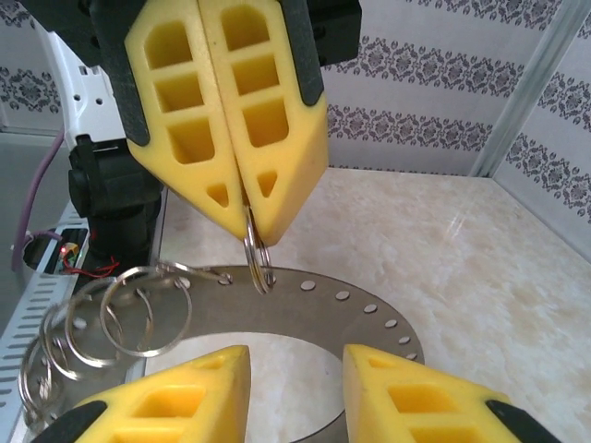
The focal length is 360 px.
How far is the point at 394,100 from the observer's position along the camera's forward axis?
2.439 ft

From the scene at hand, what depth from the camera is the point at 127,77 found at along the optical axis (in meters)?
0.089

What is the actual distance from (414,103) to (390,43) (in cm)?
14.0

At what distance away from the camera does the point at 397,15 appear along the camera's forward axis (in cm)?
64.1

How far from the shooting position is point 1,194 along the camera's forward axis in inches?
19.18

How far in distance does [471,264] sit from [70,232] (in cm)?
57.0

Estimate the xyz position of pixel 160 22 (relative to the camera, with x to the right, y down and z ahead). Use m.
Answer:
(-0.033, -0.050, 0.088)

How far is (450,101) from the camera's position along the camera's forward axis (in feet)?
2.526

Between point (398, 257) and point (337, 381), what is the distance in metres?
0.237

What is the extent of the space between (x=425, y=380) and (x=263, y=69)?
7.9 centimetres

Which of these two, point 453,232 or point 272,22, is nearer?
point 272,22

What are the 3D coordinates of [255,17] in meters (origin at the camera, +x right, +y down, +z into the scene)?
(-0.010, -0.051, 0.089)

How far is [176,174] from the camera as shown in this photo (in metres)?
0.090

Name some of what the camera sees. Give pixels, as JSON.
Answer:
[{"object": "keyring", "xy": [264, 275]}]

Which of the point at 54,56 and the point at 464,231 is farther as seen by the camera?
the point at 464,231

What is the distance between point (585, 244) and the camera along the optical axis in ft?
2.186

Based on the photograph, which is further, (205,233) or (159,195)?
(205,233)

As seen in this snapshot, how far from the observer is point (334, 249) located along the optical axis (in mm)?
527
